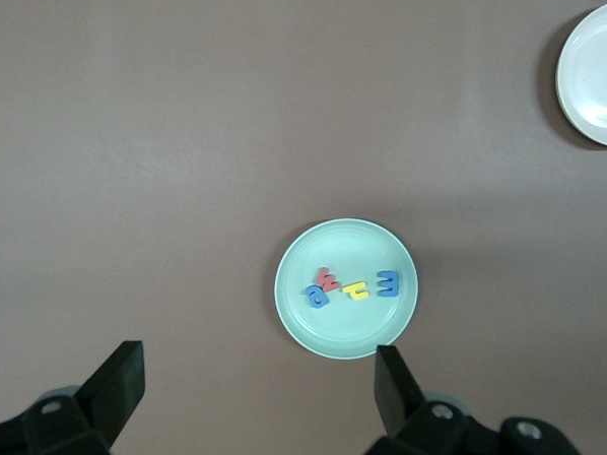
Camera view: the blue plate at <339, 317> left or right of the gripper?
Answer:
right
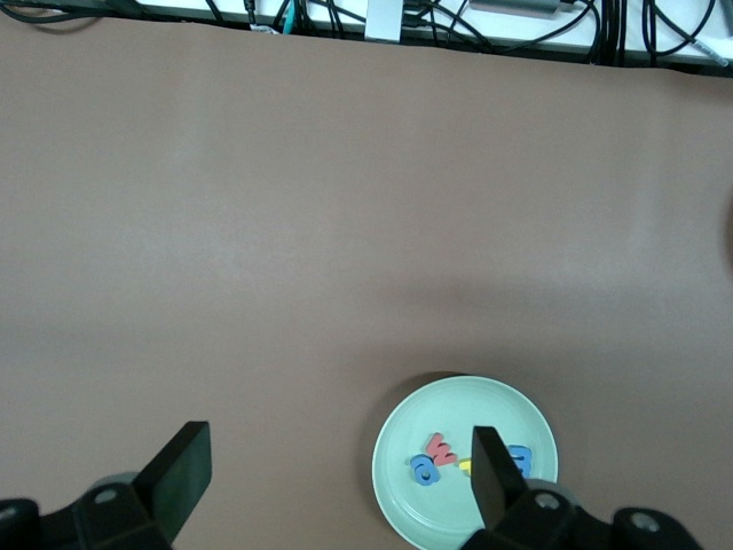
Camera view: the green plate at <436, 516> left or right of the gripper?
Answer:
right
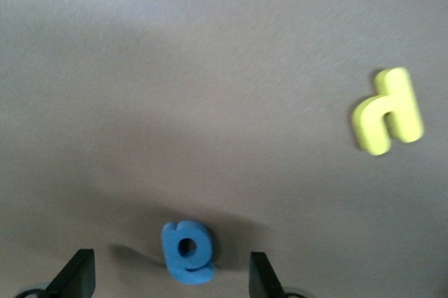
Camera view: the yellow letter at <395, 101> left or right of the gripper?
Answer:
right
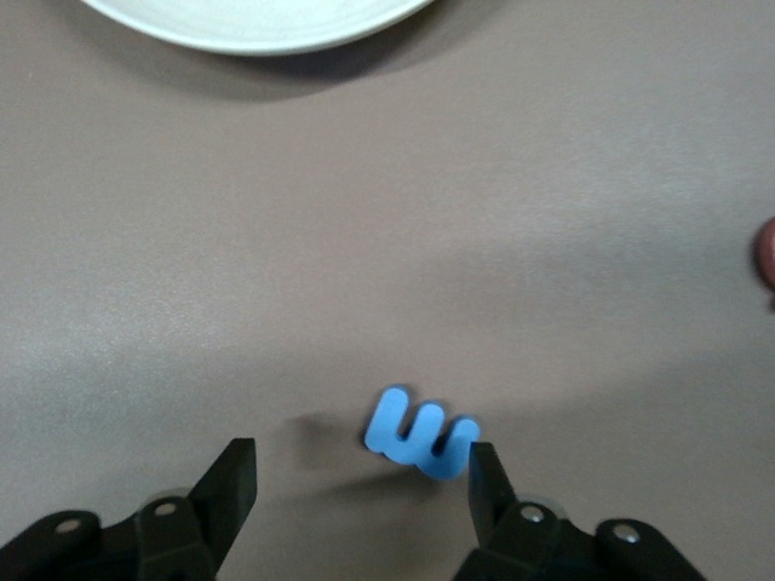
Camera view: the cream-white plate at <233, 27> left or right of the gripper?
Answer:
left
